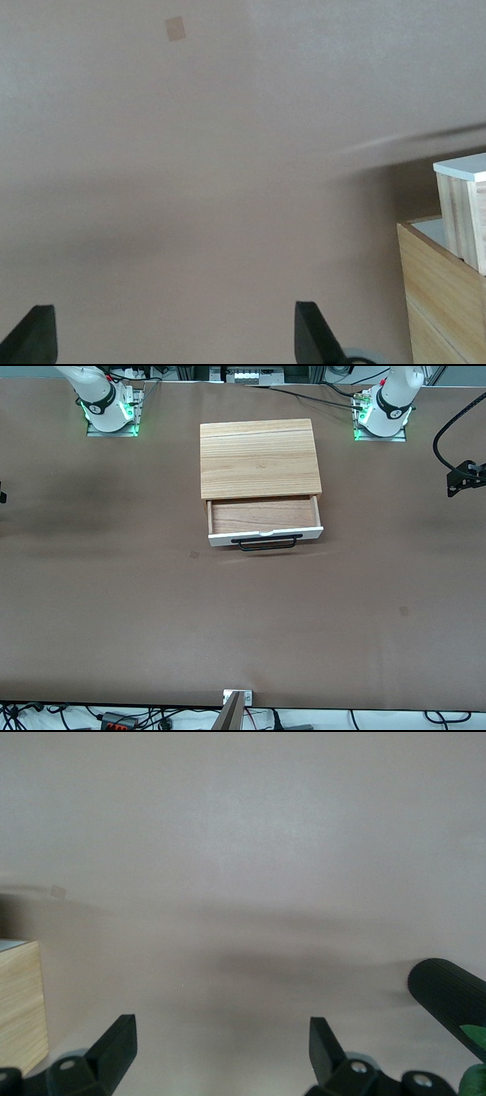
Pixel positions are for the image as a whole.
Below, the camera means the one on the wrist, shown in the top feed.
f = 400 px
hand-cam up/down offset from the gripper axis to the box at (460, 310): down: 13 cm
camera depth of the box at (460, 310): 43 cm
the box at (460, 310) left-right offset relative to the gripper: right: 29 cm
